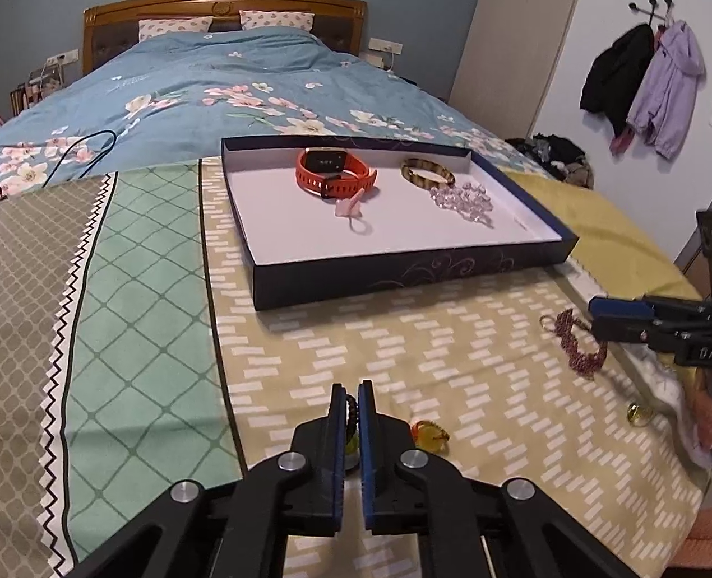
Question: How far away does pixel (568, 82) sit from the point where this was shot in cm?
Answer: 144.7 cm

Question: What distance is there between pixel (118, 214) and pixel (568, 82) in cm?
Answer: 219.3 cm

Question: If I'm looking through this camera, how far away is pixel (347, 30) in cm?
Answer: 177.9 cm

